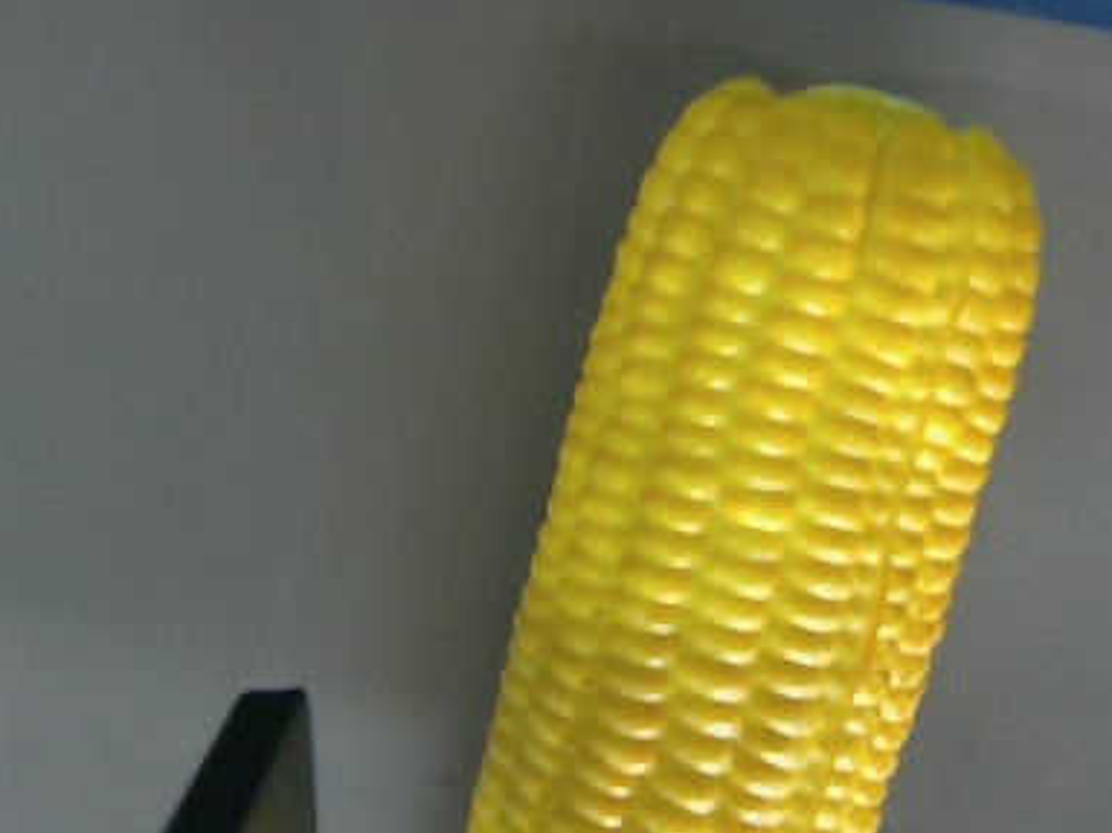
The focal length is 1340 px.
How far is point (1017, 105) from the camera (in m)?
0.194
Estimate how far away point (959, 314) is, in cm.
14.9
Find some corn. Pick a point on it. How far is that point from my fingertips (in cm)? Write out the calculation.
Where the fingertips would meet: at (709, 716), depth ≈ 16.0 cm
Corn: at (814, 317), depth ≈ 14.7 cm
Forward = object depth − fingertip depth = 14.7 − 16.0 = -1.3 cm
Right of the fingertips ≈ 1.0 cm
Down from the fingertips ≈ -4.9 cm
Straight-line distance = √(forward² + right² + down²) = √((-1.3)² + 1.0² + (-4.9)²) = 5.2 cm
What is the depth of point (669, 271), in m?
0.155
